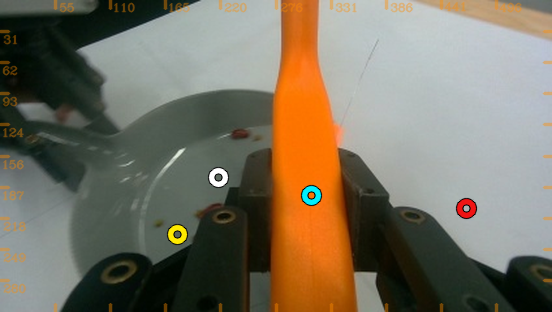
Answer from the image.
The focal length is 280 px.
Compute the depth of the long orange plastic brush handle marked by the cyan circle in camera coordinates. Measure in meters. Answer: 0.085 m
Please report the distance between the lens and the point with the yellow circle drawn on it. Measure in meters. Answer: 0.189 m
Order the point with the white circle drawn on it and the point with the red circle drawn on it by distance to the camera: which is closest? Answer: the point with the red circle drawn on it
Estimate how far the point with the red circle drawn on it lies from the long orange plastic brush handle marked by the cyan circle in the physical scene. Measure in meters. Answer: 0.144 m
